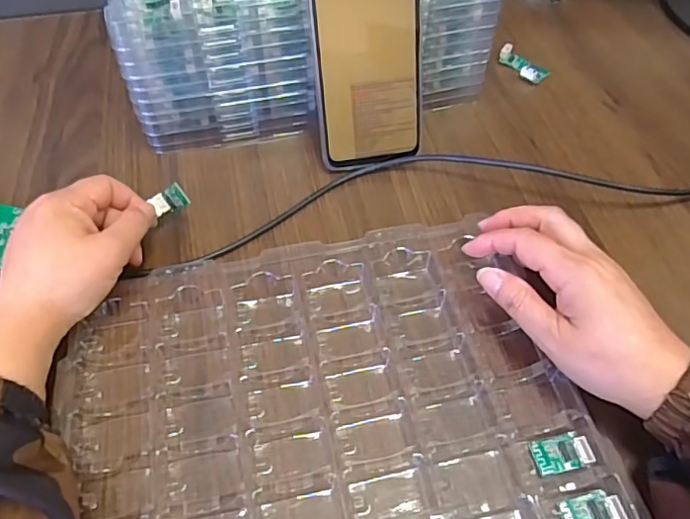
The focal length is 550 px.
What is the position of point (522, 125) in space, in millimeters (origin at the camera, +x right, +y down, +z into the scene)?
(146, -111, 454)

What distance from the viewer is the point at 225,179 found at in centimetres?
41.3

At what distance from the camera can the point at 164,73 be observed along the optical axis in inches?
15.53

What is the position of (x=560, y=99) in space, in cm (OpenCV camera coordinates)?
(18.4, -13.8, 47.1)

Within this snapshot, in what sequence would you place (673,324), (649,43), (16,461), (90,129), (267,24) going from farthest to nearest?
1. (649,43)
2. (90,129)
3. (267,24)
4. (673,324)
5. (16,461)

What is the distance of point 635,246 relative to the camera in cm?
38.3

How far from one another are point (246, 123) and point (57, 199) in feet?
0.537

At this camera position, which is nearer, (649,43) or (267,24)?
(267,24)

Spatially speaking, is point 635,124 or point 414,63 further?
point 635,124

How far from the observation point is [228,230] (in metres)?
0.386

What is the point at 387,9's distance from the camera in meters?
0.363

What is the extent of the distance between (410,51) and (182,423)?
11.06 inches

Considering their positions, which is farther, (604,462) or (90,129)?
(90,129)

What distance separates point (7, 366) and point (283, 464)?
0.147m

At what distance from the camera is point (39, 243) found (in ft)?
0.984

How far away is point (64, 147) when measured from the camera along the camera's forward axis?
0.428 metres

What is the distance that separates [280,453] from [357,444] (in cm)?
4.1

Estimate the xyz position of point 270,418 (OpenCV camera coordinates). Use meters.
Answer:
(-0.041, 0.088, 0.312)

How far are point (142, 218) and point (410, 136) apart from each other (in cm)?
20.0

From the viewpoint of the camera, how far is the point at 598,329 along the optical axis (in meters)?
0.281

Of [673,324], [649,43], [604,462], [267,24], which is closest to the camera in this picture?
[604,462]

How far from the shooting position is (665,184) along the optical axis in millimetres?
415
